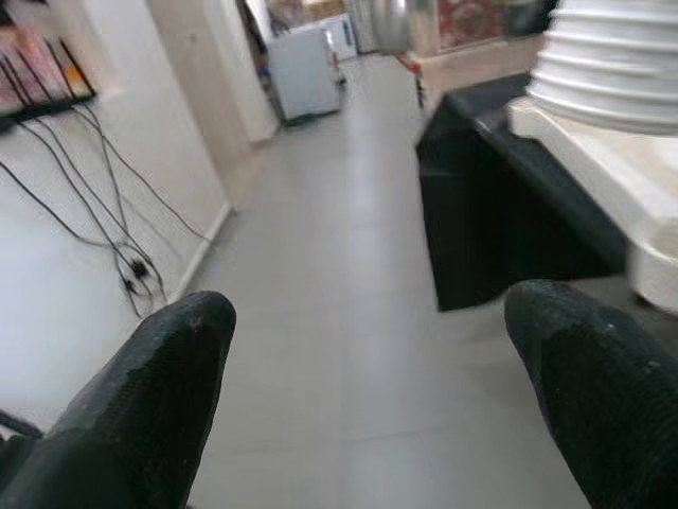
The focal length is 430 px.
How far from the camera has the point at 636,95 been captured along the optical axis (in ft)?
1.274

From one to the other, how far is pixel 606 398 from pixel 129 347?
0.256 feet

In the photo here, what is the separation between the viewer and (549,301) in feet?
0.278

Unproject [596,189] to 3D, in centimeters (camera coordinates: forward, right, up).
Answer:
(37.7, 22.6, 5.9)

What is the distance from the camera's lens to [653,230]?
11.57 inches

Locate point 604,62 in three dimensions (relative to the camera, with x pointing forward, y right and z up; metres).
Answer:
(0.398, 0.246, 0.181)

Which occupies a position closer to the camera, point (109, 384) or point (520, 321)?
point (109, 384)

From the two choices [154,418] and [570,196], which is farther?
[570,196]

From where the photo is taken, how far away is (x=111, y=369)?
0.067 meters

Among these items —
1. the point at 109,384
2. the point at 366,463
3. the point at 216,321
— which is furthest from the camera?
the point at 366,463

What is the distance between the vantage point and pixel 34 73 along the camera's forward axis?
3.613 ft

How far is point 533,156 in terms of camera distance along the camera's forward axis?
0.476m

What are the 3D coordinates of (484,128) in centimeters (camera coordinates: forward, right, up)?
(59.6, 20.0, 17.7)

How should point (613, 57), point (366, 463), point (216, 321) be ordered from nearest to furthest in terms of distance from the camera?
point (216, 321)
point (613, 57)
point (366, 463)

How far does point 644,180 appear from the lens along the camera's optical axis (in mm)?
341

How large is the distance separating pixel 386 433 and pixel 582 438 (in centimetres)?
99.7

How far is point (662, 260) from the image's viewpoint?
267 mm

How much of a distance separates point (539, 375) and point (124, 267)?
1423mm

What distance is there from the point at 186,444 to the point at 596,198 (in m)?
0.403

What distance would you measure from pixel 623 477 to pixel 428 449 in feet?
3.178

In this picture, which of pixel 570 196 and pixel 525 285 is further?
pixel 570 196

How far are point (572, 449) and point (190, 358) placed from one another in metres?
0.070

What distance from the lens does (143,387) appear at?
0.216 feet
